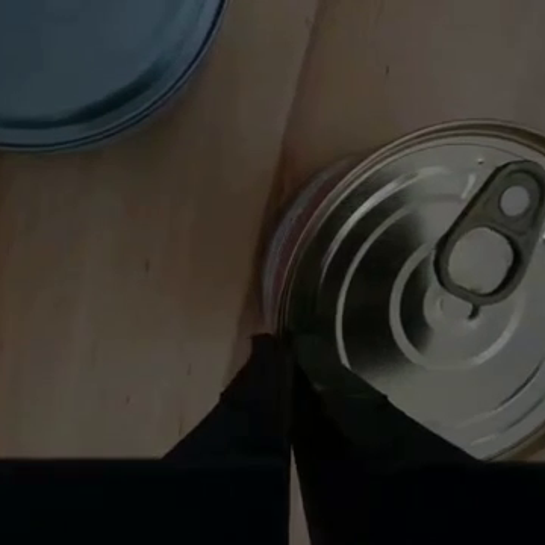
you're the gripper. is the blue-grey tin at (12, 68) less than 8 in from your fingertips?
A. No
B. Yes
B.
